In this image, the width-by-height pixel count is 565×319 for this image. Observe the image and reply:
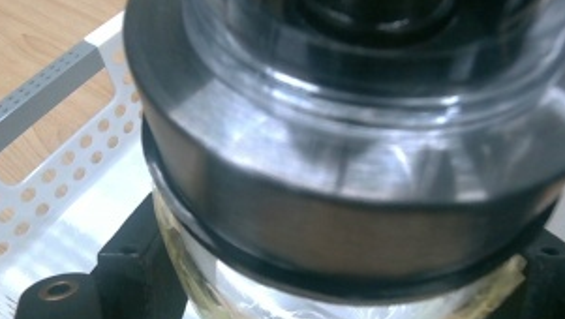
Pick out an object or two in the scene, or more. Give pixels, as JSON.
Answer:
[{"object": "glass jar", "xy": [372, 141]}]

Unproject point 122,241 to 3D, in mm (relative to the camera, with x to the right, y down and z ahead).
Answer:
(-29, 15, 73)

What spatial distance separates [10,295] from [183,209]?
19.8 centimetres

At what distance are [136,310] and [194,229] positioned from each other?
0.81 inches

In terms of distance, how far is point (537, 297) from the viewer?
70mm

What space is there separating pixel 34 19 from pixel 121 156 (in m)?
0.17

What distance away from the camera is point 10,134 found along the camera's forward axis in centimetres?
19.2

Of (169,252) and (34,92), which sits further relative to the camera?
(34,92)

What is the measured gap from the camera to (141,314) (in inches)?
2.76

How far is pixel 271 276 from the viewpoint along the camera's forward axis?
0.06 meters

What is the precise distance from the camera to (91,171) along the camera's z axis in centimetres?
24.5

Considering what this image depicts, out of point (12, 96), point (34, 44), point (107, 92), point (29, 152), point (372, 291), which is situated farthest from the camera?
point (34, 44)

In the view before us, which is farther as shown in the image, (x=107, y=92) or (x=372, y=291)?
(x=107, y=92)

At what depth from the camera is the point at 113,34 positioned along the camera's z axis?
0.22 metres

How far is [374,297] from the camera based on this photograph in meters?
0.06

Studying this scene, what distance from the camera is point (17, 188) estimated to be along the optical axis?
205 mm

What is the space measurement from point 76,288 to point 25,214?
0.18 m

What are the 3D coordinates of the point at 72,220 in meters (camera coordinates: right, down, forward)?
(-0.123, 0.036, 0.236)
